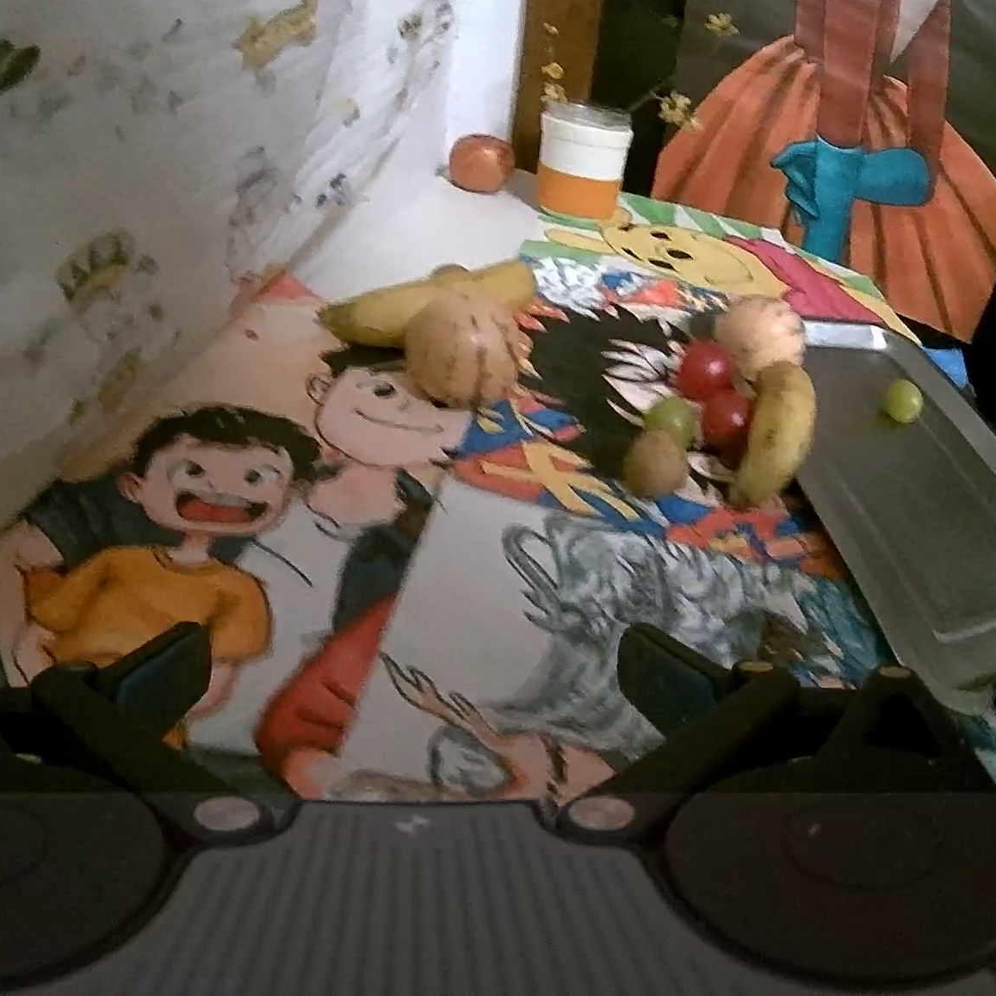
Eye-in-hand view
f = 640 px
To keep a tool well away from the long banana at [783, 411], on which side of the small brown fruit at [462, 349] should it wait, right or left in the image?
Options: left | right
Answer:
left
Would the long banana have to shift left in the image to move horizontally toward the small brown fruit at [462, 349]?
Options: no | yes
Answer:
yes
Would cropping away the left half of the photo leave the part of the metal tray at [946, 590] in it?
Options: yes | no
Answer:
yes
